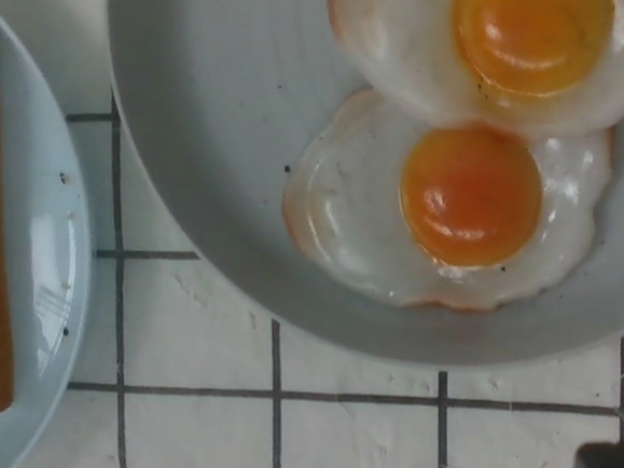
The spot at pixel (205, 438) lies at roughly two hundred eighty-four millimetres from the camera.
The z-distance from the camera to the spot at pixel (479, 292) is two hundred fifty-six millimetres.
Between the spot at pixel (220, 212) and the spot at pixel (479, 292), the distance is seventy-four millimetres.
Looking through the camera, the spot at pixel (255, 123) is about two hundred seventy-six millimetres away.
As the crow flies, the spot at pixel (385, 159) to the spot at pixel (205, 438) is ninety-seven millimetres.
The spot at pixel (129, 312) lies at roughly two hundred eighty-nine millimetres from the camera.
